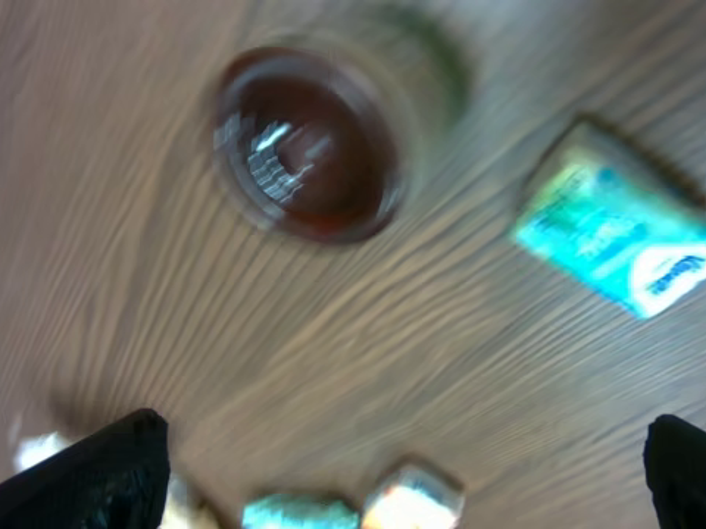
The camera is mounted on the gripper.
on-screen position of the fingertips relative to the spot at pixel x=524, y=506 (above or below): above
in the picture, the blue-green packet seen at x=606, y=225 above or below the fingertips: above
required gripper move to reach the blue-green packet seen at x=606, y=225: right: 72 mm, up: 8 mm, forward: 100 mm
